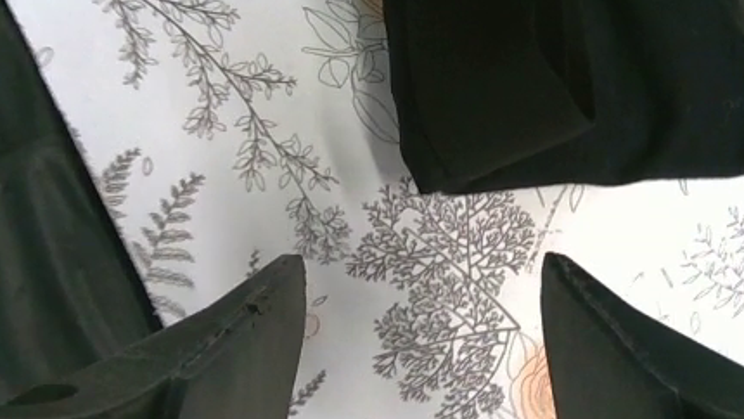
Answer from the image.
[INFO] the black fabric seen at <687, 106> horizontal side vs hand: right
[INFO] gripper advance needed to reach the black fabric seen at <687, 106>: 0.070 m
